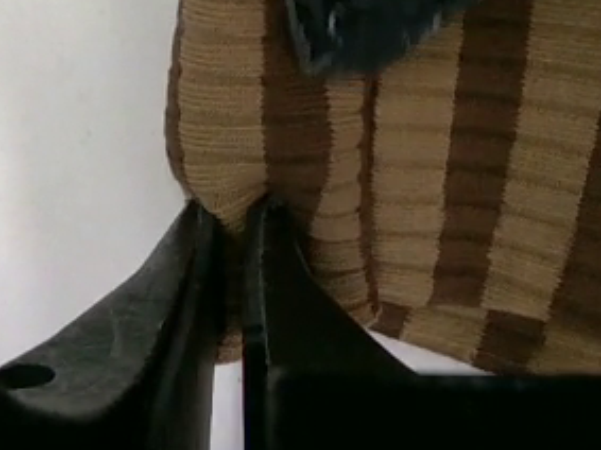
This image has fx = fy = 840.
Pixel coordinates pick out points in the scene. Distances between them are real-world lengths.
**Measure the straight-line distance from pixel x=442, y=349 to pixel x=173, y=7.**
8.2 cm

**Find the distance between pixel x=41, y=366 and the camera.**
8.0 cm

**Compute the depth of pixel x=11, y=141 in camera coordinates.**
15.7 cm

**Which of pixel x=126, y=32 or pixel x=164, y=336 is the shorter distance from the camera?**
Pixel x=164, y=336

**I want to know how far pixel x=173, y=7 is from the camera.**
14.5 cm

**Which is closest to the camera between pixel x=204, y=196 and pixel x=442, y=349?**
Pixel x=204, y=196

